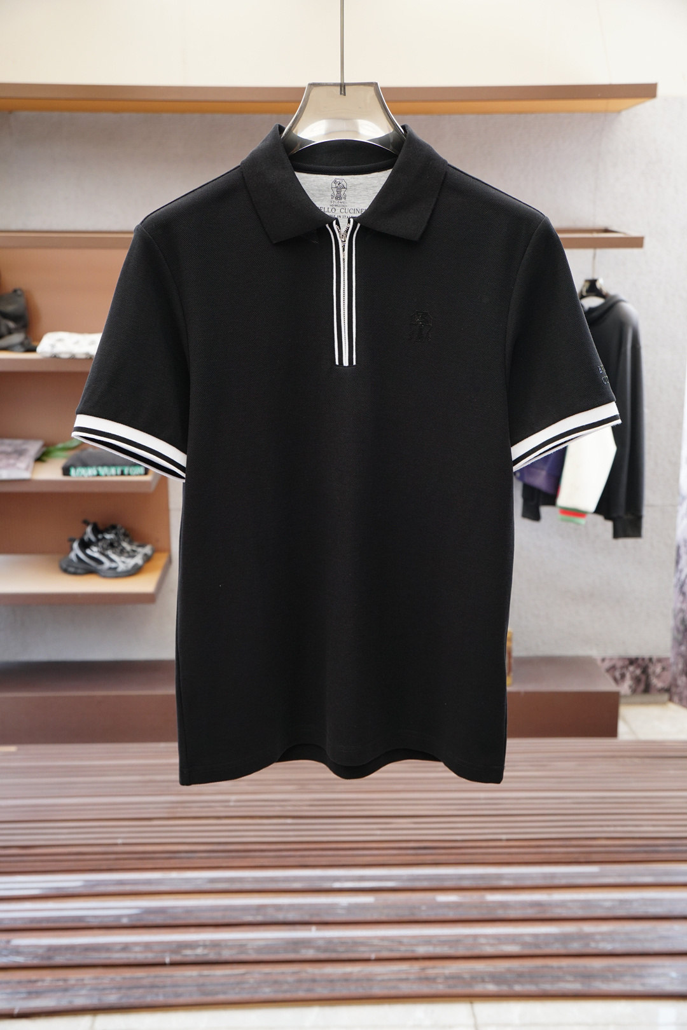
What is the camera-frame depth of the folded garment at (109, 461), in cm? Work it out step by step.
Edge pixels: (62, 468), (147, 468)
True size parallel to the image plane ≈ 26.2 cm
Size in pixels = 147 − 62 = 85 px
Focal length ≈ 1060 px
Distance from the camera = focal length × true size ÷ size in pixels = 1060 × 26.2 ÷ 85 = 326.7 cm
